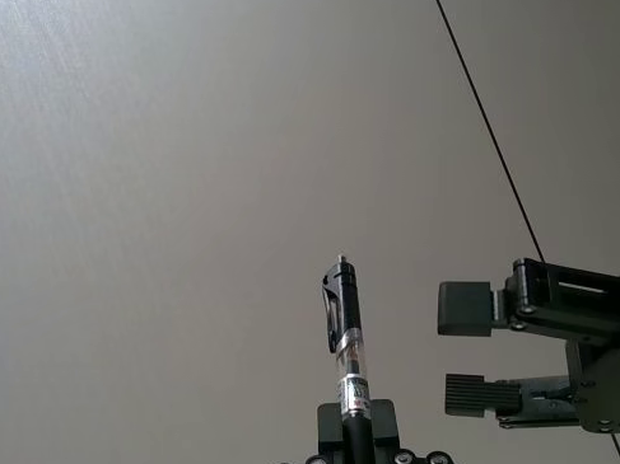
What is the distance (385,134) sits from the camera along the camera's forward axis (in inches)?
19.12

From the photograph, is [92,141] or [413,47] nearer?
[92,141]

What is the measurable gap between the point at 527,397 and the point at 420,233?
270mm

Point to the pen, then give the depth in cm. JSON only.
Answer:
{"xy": [352, 359], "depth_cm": 16.4}

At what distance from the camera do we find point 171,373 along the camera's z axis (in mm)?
384

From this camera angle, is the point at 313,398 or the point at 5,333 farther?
the point at 313,398

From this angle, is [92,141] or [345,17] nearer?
[92,141]

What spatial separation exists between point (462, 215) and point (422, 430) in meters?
0.21

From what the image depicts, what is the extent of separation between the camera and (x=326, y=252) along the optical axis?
443 millimetres

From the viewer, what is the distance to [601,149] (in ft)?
1.90

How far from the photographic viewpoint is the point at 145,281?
0.39 meters

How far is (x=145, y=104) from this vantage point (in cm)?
41.7

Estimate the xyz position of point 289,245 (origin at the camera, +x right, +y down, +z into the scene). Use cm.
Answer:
(-1.7, 1.2, 43.4)

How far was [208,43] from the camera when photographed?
0.45 m

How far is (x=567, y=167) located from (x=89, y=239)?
0.49 m

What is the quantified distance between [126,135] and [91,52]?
72 millimetres

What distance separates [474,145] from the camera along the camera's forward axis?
518 millimetres

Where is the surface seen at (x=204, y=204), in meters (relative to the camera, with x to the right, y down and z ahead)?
(-0.086, -0.023, 0.417)
